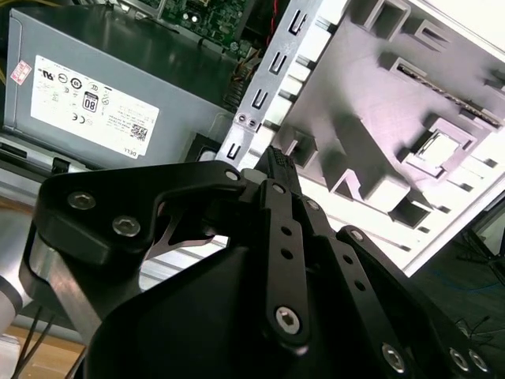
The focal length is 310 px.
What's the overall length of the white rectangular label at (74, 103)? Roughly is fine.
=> That's around 8 cm.
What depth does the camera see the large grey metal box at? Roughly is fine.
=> Roughly 20 cm.
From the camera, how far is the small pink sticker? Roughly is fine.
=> I'd say 19 cm.
